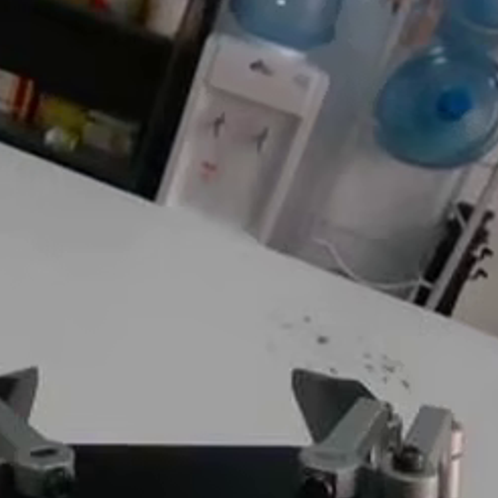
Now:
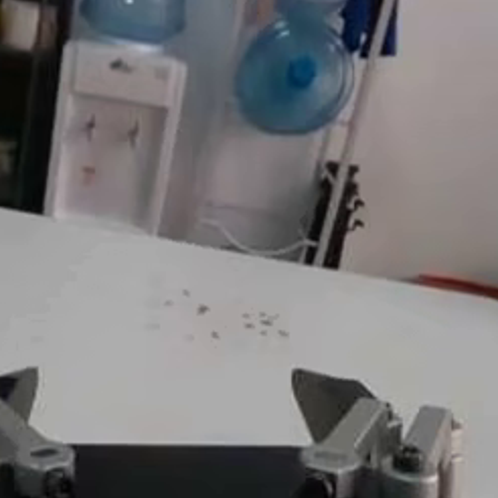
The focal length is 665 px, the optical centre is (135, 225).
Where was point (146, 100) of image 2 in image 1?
[281, 106]
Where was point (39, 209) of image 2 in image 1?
[152, 196]
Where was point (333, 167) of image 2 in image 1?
[465, 209]
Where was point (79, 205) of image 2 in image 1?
[193, 200]
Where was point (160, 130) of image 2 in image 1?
[290, 139]
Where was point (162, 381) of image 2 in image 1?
[268, 407]
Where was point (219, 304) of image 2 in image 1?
[335, 336]
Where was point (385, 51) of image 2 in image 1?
out of view
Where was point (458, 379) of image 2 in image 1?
out of view
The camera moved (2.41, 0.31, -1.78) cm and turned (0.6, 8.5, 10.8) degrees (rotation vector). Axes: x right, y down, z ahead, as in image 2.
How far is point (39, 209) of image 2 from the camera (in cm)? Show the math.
In image 1: (152, 196)
Lens distortion: small
With the camera's turn undone = (152, 196) rotated by (-0.6, -8.5, -10.8) degrees = (48, 209)
Disparity in x = 48 - 39 = 9 px, too small to triangulate
Estimated depth ≈ 185.4 cm
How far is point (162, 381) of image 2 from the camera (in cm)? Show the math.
In image 1: (268, 407)
Lens distortion: small
With the camera's turn undone = (268, 407) rotated by (-0.6, -8.5, -10.8) degrees = (200, 392)
Disparity in x = 200 - 162 = 38 px
Pixels from centre = 200 - 135 = 65 px
Depth = (focal length · move right - pixels from centre · move ahead) / disparity = (665 · 2.41 - 65 · (-1.78)) / 38 = (1602.65 - (-115.7)) / 38 = 1718.35 / 38 = 45.2 cm
